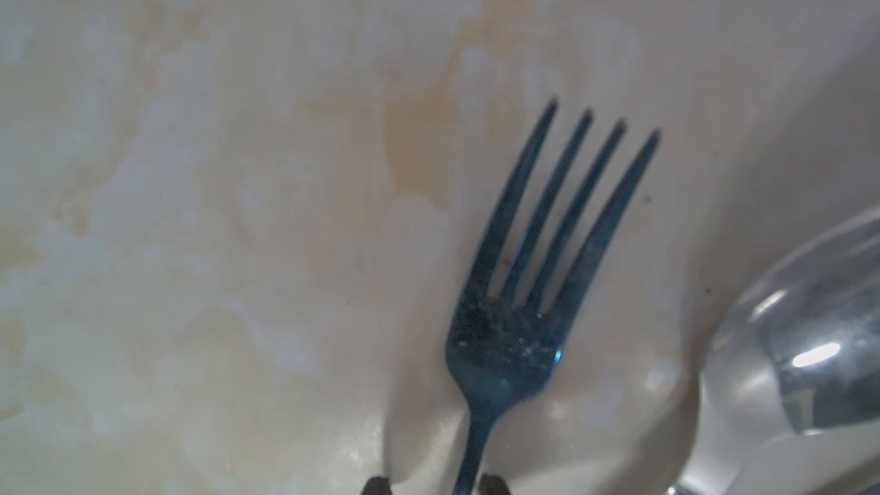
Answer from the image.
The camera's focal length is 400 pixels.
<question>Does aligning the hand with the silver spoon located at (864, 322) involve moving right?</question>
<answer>yes</answer>
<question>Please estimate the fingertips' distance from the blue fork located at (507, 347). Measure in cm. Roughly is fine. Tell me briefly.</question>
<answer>approx 3 cm</answer>
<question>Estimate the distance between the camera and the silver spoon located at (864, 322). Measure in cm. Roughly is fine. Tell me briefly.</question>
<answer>Roughly 7 cm.</answer>
